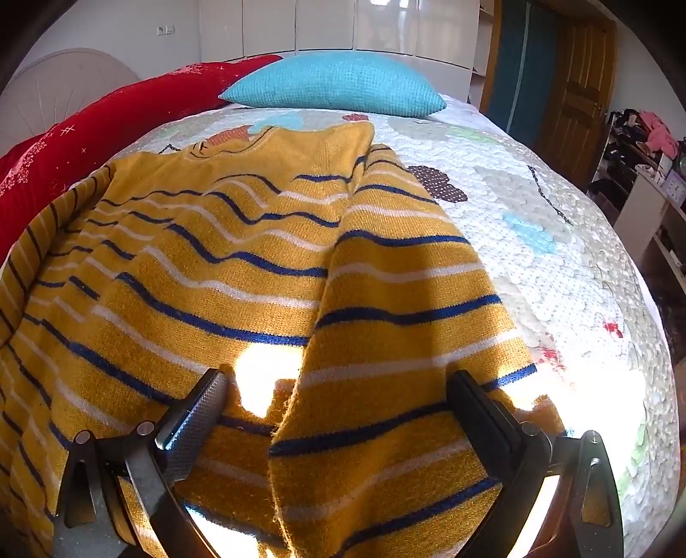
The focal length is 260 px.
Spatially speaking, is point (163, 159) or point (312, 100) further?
point (312, 100)

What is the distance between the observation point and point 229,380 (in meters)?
0.10

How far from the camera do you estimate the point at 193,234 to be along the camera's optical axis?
0.427ft

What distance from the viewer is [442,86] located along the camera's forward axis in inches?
52.34

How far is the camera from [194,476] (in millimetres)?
73

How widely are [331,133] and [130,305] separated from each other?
0.741 feet

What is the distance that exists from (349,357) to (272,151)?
22.6cm

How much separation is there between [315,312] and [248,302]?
0.03m

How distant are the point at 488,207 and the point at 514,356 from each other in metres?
0.15

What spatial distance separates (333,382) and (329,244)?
78 millimetres

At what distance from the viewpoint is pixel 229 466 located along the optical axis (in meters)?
0.08

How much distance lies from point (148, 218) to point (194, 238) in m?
0.09

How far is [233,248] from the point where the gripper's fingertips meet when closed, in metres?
0.09

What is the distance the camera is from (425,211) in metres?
0.14

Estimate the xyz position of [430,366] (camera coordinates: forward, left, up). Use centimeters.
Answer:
(10.2, -3.8, -2.9)

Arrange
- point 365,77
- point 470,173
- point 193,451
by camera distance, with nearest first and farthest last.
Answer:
1. point 193,451
2. point 470,173
3. point 365,77

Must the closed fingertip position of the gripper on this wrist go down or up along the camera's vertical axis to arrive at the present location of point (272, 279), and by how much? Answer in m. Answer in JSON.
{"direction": "up", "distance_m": 0.044}

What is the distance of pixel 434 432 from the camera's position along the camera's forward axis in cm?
8.7

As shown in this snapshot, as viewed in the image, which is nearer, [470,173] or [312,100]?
[470,173]

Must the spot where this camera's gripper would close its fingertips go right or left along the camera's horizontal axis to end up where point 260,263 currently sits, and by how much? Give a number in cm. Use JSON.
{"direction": "left", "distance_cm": 4.0}

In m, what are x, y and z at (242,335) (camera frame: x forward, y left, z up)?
(0.106, 0.041, -0.017)

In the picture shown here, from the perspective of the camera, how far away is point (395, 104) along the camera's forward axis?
1.209 feet

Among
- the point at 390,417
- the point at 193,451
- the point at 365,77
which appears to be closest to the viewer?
the point at 193,451

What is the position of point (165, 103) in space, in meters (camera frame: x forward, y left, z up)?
(0.418, 0.437, 0.483)

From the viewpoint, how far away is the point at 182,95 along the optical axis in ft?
1.48

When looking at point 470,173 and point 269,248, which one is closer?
point 269,248

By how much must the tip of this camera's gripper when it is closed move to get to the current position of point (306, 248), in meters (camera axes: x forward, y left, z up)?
(0.007, 0.018, 0.061)
